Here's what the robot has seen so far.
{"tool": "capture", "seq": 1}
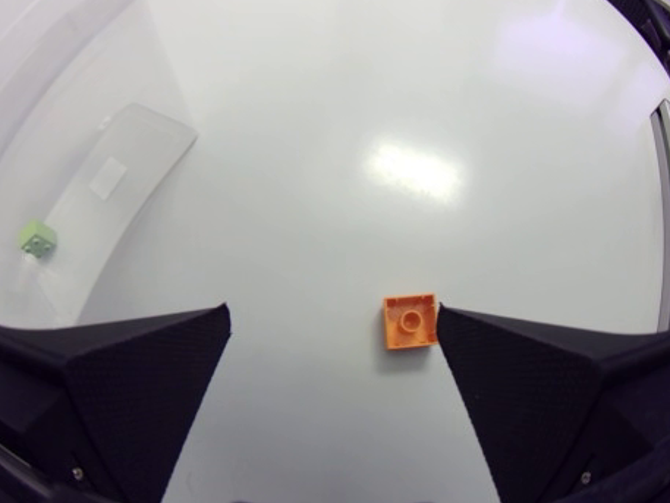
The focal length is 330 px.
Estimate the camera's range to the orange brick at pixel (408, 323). 19.8 cm.
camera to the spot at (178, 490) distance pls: 18.3 cm.
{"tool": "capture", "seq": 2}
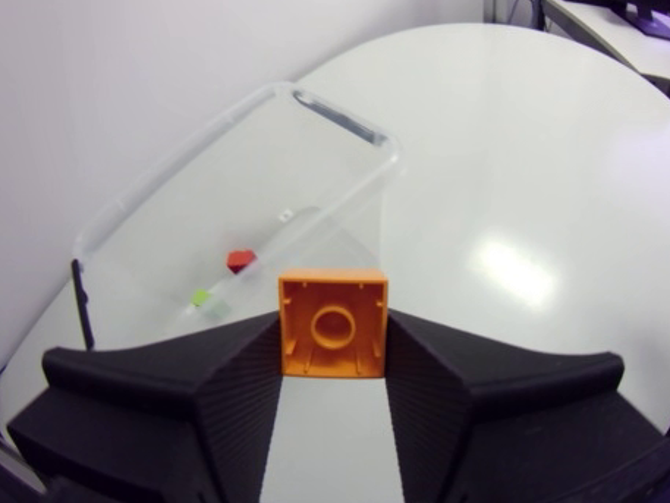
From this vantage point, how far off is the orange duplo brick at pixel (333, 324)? 10.3 cm.
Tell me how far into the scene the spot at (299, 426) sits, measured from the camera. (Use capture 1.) 19.7 cm.
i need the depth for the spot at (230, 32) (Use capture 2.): 48.0 cm.
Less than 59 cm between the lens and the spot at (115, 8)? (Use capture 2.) Yes.
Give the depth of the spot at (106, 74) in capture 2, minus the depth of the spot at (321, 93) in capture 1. 9.0 cm.
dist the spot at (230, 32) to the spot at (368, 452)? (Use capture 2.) 65.5 cm.
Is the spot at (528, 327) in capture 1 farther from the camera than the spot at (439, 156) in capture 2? No.
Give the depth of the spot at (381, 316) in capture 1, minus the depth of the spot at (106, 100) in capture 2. -17.9 cm.
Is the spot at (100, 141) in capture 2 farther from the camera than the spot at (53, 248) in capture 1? Yes.
